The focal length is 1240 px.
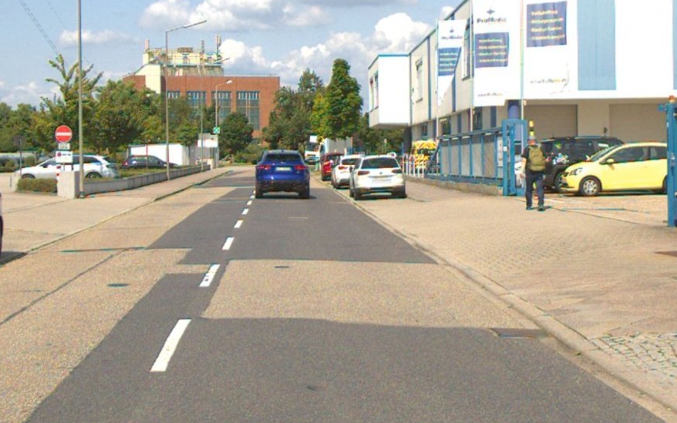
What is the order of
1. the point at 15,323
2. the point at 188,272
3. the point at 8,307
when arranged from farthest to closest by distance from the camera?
the point at 188,272 > the point at 8,307 > the point at 15,323

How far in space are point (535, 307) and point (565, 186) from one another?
23864mm

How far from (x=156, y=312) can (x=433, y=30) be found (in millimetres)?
46218

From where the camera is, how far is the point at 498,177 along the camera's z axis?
39.4 meters

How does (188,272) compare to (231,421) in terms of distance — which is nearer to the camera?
(231,421)

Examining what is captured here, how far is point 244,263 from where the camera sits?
19.0 m

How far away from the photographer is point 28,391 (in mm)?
8619

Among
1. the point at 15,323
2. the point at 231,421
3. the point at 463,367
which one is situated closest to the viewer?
the point at 231,421

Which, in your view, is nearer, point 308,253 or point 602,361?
point 602,361

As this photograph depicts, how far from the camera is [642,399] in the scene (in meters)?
8.92

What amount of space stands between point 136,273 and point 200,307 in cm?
463

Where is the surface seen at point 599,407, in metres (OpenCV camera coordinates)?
(1.75, 1.25, 8.50)

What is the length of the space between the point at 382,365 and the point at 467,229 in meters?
16.4

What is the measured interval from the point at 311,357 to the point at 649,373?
8.68 ft

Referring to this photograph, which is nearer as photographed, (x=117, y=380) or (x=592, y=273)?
(x=117, y=380)

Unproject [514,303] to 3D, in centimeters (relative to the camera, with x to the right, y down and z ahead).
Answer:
(199, 99, 1425)

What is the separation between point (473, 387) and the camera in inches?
350

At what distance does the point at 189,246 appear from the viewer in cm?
2275

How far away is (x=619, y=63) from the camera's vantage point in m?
65.5

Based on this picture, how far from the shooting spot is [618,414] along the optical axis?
8173mm

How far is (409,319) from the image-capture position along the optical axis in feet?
41.7

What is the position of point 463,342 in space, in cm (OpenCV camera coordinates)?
(112, 112, 1127)

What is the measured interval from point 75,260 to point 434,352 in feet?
38.0
